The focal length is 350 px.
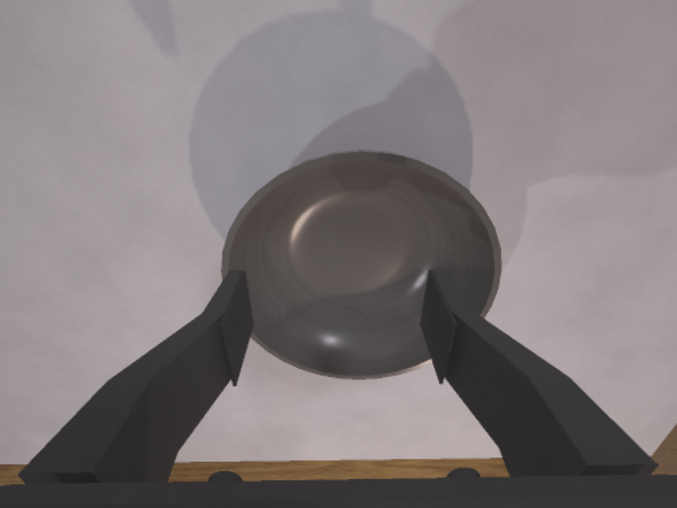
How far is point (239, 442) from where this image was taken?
294 mm

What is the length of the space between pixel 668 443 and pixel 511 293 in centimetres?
250.0

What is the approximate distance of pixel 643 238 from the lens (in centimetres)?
18.4

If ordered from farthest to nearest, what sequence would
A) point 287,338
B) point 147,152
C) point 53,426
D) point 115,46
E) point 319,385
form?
point 53,426 > point 319,385 > point 287,338 > point 147,152 > point 115,46

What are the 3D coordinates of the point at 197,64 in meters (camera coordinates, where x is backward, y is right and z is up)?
(-0.144, -0.059, 0.079)

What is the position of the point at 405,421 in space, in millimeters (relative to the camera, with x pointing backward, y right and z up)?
(-274, 53, -133)

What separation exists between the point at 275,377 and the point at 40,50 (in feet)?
0.71

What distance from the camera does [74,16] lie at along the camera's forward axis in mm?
136

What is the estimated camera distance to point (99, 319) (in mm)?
222

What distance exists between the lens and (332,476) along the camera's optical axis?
0.57 m

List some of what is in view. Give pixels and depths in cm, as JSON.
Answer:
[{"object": "bowl", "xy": [358, 259], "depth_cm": 18.9}]

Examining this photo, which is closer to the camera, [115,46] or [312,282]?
[115,46]

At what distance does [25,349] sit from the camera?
238 millimetres

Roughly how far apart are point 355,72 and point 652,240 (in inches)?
7.05

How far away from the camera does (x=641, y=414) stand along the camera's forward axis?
0.26 m

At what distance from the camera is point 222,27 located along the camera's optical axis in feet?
0.45

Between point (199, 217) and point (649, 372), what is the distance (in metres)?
0.31
